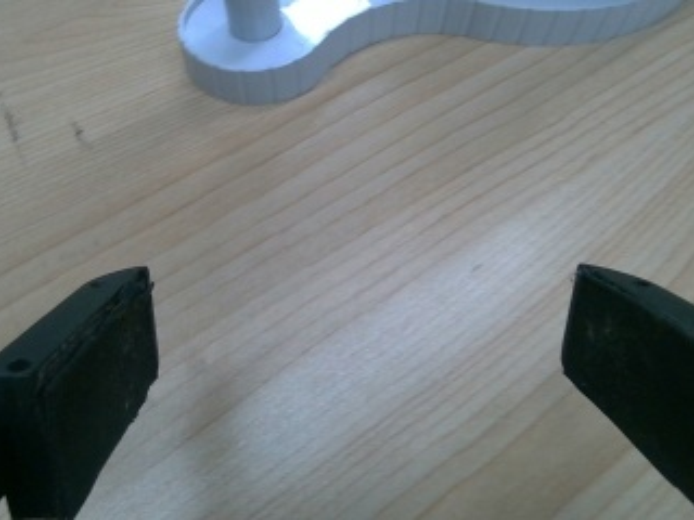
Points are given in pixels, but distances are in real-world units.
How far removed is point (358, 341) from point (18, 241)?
110 millimetres

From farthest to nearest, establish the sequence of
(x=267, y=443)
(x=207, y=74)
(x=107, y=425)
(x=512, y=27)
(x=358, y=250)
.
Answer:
(x=512, y=27) > (x=207, y=74) > (x=358, y=250) > (x=267, y=443) > (x=107, y=425)

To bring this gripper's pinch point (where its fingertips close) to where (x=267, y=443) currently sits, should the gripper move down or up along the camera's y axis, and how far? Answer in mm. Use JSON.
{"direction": "down", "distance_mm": 39}

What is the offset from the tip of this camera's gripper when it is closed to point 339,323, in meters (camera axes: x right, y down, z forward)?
(-0.003, 0.011, 0.018)

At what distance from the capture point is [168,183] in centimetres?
15.1

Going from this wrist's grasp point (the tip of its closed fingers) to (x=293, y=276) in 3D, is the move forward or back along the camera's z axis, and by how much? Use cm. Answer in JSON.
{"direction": "forward", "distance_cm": 2.4}

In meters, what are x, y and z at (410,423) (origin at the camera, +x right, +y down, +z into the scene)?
(0.016, 0.041, 0.120)

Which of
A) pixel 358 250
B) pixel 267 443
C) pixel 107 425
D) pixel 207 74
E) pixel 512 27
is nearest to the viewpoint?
pixel 107 425

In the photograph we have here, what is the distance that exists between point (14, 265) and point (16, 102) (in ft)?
0.239

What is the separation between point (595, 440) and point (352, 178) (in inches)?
3.90

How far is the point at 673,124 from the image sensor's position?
17.3 centimetres

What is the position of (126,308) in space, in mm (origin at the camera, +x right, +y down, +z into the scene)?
(-38, 8, 78)

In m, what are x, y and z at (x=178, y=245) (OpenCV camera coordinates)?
(-0.052, -0.004, 0.140)

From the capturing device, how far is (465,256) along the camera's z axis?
14.4 cm

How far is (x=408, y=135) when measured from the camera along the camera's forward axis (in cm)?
16.5

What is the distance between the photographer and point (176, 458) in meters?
0.112

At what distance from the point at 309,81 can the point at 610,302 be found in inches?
5.06

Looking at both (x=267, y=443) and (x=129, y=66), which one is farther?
(x=129, y=66)

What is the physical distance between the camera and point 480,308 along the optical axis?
13.6 cm

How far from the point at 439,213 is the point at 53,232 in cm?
12.2

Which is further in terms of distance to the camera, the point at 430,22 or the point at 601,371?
the point at 430,22

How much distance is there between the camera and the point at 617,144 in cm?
16.8

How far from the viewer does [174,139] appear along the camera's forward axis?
0.526 feet

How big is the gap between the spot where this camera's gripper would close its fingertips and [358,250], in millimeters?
31

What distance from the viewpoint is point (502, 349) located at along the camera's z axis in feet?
0.427

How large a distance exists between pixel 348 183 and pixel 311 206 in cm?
1.5

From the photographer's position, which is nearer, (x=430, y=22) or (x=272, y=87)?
(x=272, y=87)
